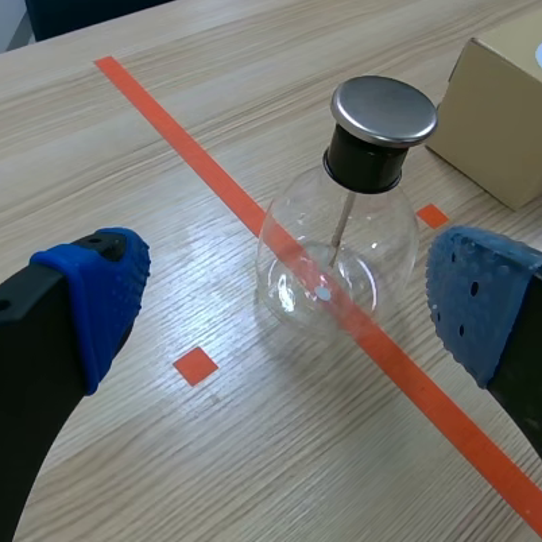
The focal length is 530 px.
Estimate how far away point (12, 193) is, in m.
0.401
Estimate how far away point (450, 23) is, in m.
0.599
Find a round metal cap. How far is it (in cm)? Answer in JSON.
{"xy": [383, 111], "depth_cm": 23.9}
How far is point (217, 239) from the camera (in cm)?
38.2
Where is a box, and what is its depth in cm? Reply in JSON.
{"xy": [518, 131], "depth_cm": 38.4}
